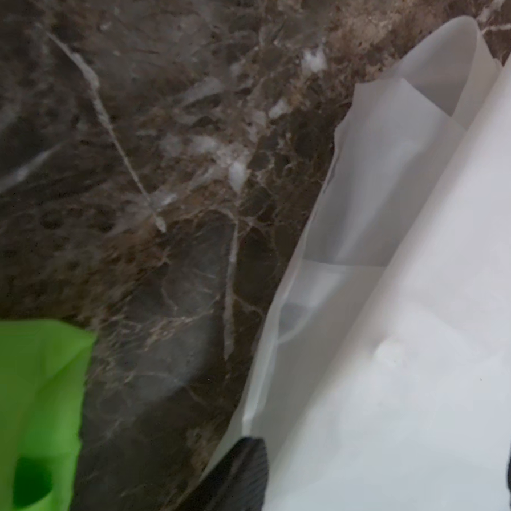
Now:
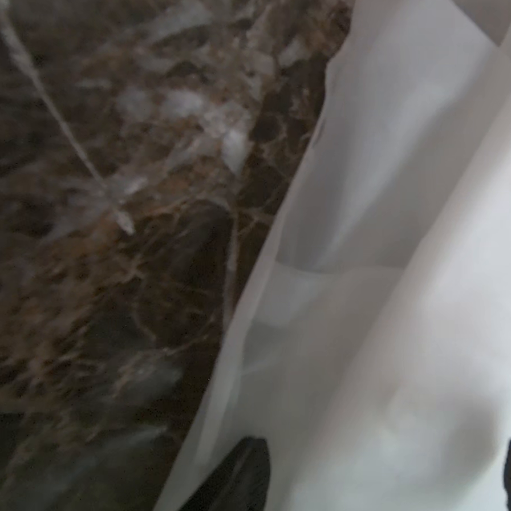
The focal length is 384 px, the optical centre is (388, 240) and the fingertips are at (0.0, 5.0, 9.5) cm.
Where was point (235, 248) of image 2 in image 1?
[236, 246]
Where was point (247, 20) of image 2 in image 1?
[247, 88]
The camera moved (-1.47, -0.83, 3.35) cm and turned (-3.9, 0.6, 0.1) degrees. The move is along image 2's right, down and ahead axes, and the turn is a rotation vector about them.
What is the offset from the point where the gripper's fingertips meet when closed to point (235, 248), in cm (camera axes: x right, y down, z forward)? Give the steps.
Same point in image 1: (236, 246)
Lens distortion: small
Without the rotation = (236, 246) rotated by (3.9, -0.6, -0.1) degrees = (231, 220)
Parallax in y = 220 - 248 = -28 px
Pixels from centre = 220 - 240 = -20 px
Depth = (focal length × move down - pixels from centre × move ahead) / parallax = (384 × (-0.83) - (-20) × 3.35) / (-28) = (-318.72 - (-67)) / (-28) = -251.72 / (-28) = 9.0 cm
Right of the camera = (x - centre x) × depth / focal length = (235 - 388) × 9.0 / 384 = -3.6 cm
Down from the camera = (y - centre y) × depth / focal length = (248 - 240) × 9.0 / 384 = 0.2 cm
From the fingertips = (right, down, depth) - fingertips = (-3.6, 0.2, 9.0) - (0.0, 5.0, 9.5) = (-3.6, -4.8, -0.5) cm
Would the fingertips close on that exact spot? no
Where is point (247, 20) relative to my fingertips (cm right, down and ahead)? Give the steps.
Same point in image 1: (247, 88)
Lens distortion: small
Without the rotation = (247, 88) rotated by (3.9, -0.6, -0.1) degrees = (238, 56)
Parallax in y = 56 - 20 = 36 px
Pixels from centre = 56 - 240 = -184 px
Depth = (focal length × move down - pixels from centre × move ahead) / parallax = (384 × (-0.83) - (-184) × 3.35) / 36 = (-318.72 - (-616.4)) / 36 = 297.68 / 36 = 8.3 cm
Right of the camera ≈ -3.0 cm
Down from the camera ≈ -4.5 cm
From the fingertips = (right, down, depth) - fingertips = (-3.0, -4.5, 8.3) - (0.0, 5.0, 9.5) = (-3.0, -9.5, -1.2) cm
Would the fingertips close on that exact spot? no
